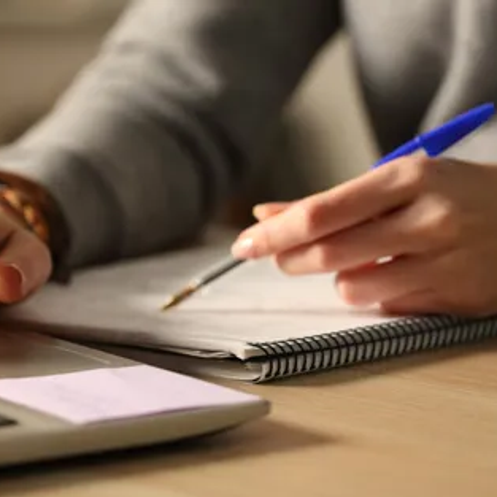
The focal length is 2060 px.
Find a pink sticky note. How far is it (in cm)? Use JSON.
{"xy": [111, 394], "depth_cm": 64.5}
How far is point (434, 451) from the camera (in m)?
0.640
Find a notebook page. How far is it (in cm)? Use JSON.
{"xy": [196, 318], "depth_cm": 77.6}
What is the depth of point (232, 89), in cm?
103.1
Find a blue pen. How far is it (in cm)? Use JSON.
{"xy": [410, 148], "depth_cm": 80.8}
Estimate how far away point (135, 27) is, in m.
1.041
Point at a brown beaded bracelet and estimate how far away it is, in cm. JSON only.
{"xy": [19, 207], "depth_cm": 88.4}
